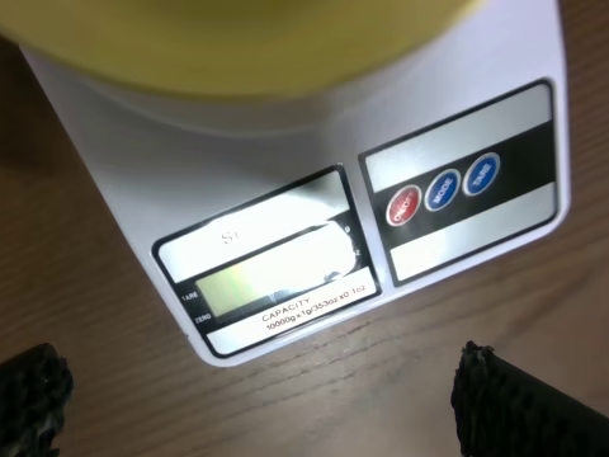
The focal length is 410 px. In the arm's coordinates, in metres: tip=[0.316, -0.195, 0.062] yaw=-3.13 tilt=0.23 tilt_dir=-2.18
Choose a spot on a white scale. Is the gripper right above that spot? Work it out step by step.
White scale: at (294, 226)
Spot straight below the gripper: (242, 285)
Gap right in the picture ≈ 0.017 m
Gap up in the picture ≈ 0.022 m
Picture right, in the arm's axes = (cos(yaw), sin(yaw)) = (cos(-3.13), sin(-3.13)) = (-1.000, -0.012)
Picture up, in the arm's axes = (-sin(yaw), cos(yaw)) = (0.012, -1.000)
Move = gap right × picture right + gap up × picture up = 0.017 × (-1.000, -0.012) + 0.022 × (0.012, -1.000) = (-0.017, -0.022) m
Goal = tip + move = (0.316, -0.195) + (-0.017, -0.022) = (0.299, -0.217) m
Distance to move = √((-0.017)² + (-0.022)²) = 0.028 m
Lined up (within 0.02 m)? 0.028 ≥ 0.02, so no
